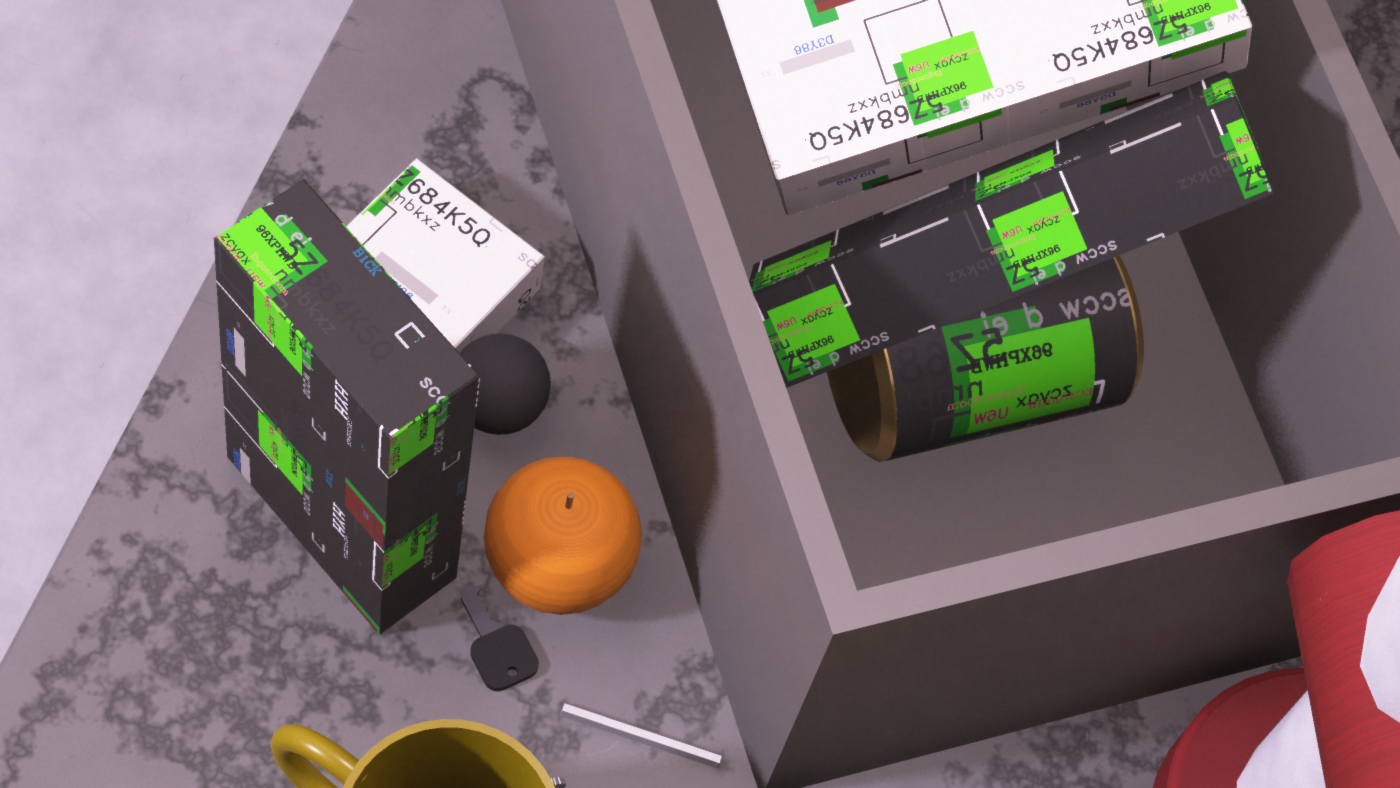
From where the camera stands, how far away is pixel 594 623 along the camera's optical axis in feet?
3.670

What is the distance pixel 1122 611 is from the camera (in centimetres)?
101.9

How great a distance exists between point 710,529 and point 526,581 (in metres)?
0.071

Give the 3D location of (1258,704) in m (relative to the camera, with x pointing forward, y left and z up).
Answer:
(1.099, -0.212, -0.118)

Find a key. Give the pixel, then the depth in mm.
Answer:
(498, 646), 1106 mm

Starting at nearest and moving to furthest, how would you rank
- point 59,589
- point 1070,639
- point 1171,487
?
1. point 1070,639
2. point 59,589
3. point 1171,487

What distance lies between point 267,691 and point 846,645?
25.1 centimetres

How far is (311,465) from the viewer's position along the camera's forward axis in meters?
1.042

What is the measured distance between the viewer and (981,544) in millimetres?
1150

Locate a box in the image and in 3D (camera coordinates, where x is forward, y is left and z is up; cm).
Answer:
[343,404], at (96.7, 11.9, -0.4)

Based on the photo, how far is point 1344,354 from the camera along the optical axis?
110.1cm

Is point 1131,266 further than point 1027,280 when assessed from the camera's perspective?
Yes

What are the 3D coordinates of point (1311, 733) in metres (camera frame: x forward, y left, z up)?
(0.996, -0.210, -0.117)

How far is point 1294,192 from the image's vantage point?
1112 mm

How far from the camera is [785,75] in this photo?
3.450ft

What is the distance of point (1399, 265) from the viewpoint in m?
1.043

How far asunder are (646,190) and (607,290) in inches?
4.26

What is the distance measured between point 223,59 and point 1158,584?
142.4cm
